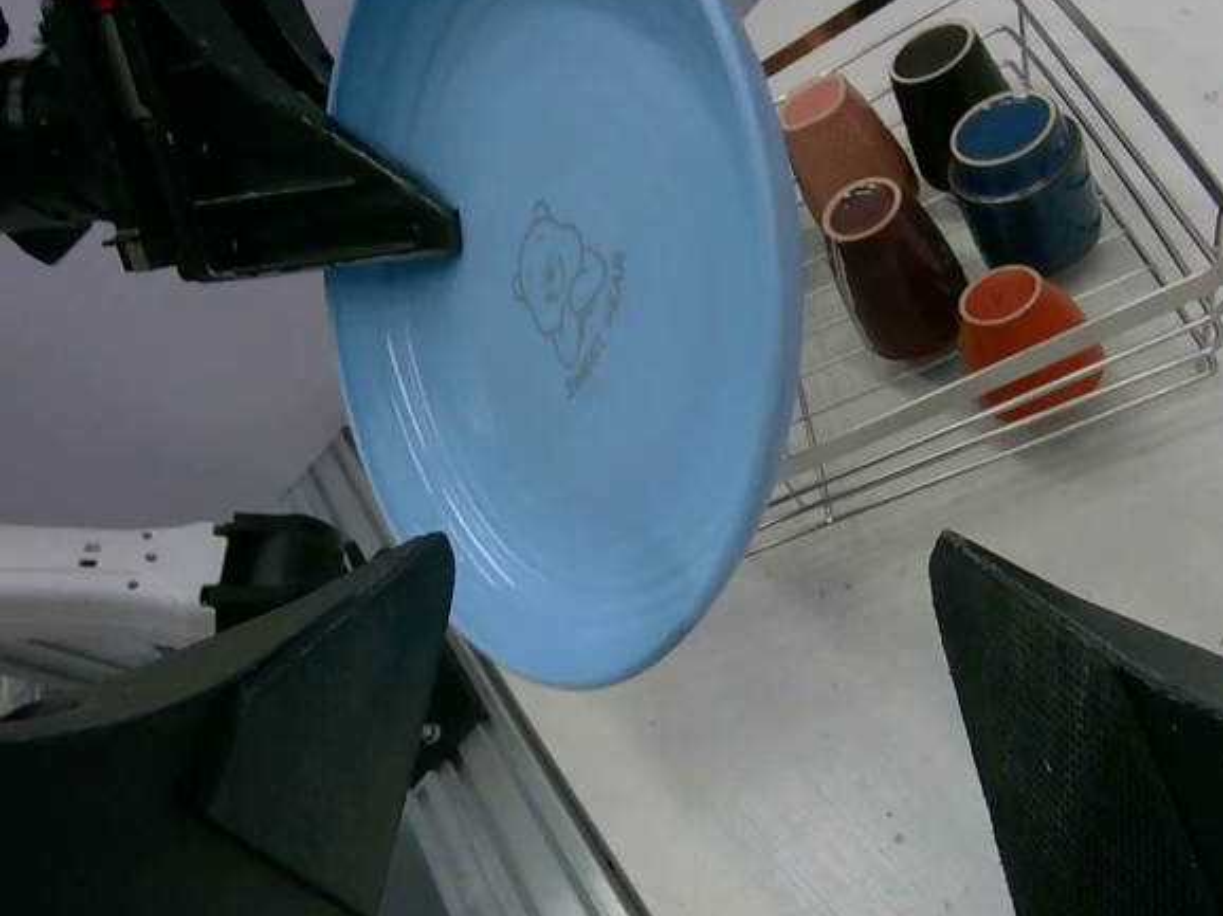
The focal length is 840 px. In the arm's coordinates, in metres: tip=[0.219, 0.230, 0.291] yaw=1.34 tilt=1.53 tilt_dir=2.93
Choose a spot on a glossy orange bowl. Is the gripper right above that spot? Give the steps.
Glossy orange bowl: pixel (1012, 307)
Where the gripper would land: (711, 545)
Gap right in the image ~ 0.049 m
Gap up in the image ~ 0.192 m
Image right, in the arm's axes = (cos(yaw), sin(yaw)) = (cos(1.34), sin(1.34)) = (0.229, 0.973)
Image up, in the arm's axes = (-sin(yaw), cos(yaw)) = (-0.973, 0.229)
Move = gap right * image right + gap up * image up = 0.049 * (0.229, 0.973) + 0.192 * (-0.973, 0.229) = (-0.176, 0.092) m
Target = tip + move = (0.219, 0.230) + (-0.176, 0.092) = (0.043, 0.322) m
Distance to move = sqrt((-0.176)**2 + 0.092**2) = 0.199 m
Lined up (within 0.02 m)? 0.199 >= 0.02, so no
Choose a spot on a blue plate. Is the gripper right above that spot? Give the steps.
Blue plate: pixel (572, 392)
Where the gripper would land: (711, 545)
Gap right in the image ~ -0.045 m
Gap up in the image ~ 0.060 m
Image right, in the arm's axes = (cos(yaw), sin(yaw)) = (cos(1.34), sin(1.34)) = (0.229, 0.973)
Image up, in the arm's axes = (-sin(yaw), cos(yaw)) = (-0.973, 0.229)
Move = gap right * image right + gap up * image up = -0.045 * (0.229, 0.973) + 0.060 * (-0.973, 0.229) = (-0.069, -0.030) m
Target = tip + move = (0.219, 0.230) + (-0.069, -0.030) = (0.150, 0.200) m
Distance to move = sqrt((-0.069)**2 + (-0.030)**2) = 0.075 m
Lined up (within 0.02 m)? 0.075 >= 0.02, so no
